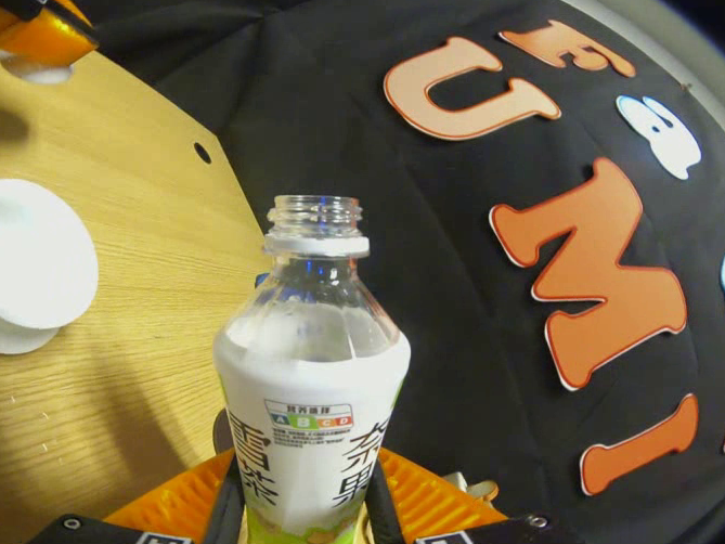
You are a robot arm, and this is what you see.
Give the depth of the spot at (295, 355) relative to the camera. 7.9 cm
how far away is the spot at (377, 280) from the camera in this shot 56.2 cm
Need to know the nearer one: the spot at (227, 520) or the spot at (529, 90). The spot at (227, 520)
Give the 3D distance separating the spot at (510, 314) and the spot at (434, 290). 13.4 cm
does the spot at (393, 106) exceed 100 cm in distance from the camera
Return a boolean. False
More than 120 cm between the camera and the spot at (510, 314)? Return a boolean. False
